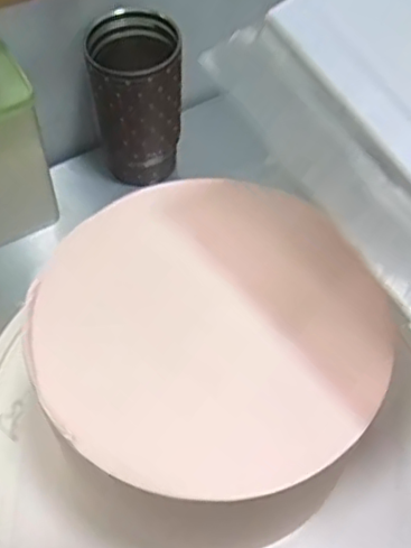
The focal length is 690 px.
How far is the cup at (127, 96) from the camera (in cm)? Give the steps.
Endpoints: (132, 9), (132, 186)
Physical size ≈ 16.4 cm
Apparent size = 186 - 9 = 177 px
Depth = focal length * physical size / apparent size = 690 * 16.4 / 177 = 63.9 cm
